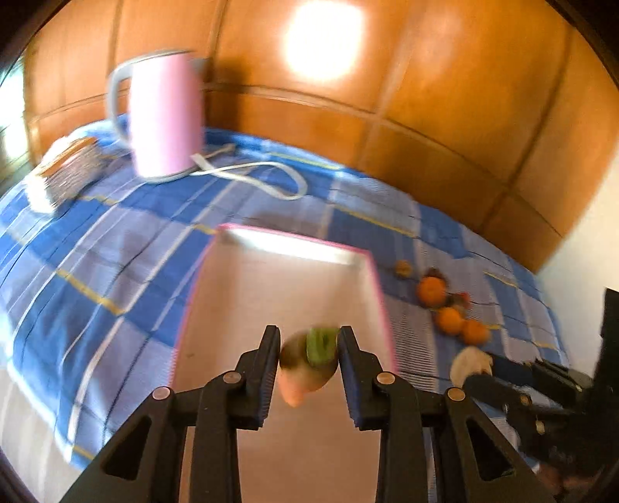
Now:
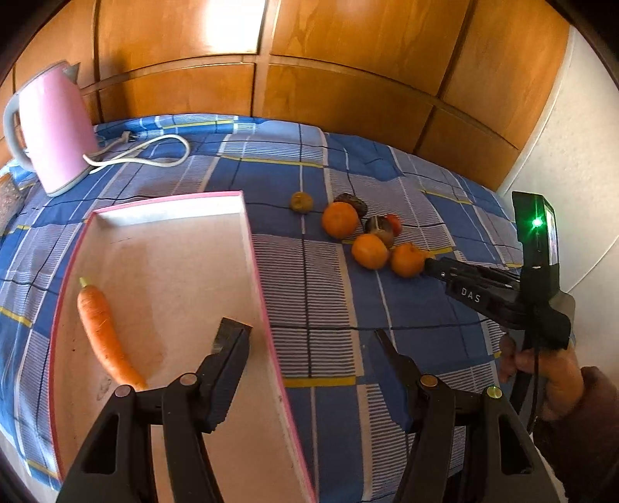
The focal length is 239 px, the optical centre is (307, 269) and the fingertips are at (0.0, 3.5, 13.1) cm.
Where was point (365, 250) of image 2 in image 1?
[447, 319]
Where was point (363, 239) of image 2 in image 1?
[446, 310]
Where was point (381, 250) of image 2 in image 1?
[457, 322]
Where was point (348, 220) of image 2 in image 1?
[439, 294]
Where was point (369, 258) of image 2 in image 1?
[449, 326]
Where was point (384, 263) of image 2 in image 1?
[458, 332]
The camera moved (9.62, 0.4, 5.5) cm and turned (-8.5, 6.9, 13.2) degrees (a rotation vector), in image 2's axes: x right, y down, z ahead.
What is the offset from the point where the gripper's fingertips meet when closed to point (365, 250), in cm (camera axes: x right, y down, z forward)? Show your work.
Match in image 1: (447, 319)
Lens distortion: too large to triangulate
Estimated depth ~ 23.3 cm
Right of the camera ~ 5.8 cm
Down from the camera ~ -2.0 cm
From the fingertips = (right, down, depth) - fingertips = (5.8, -2.0, 23.3) - (0.0, 3.5, 13.1) = (5.8, -5.5, 10.2) cm
Between the fingers? no
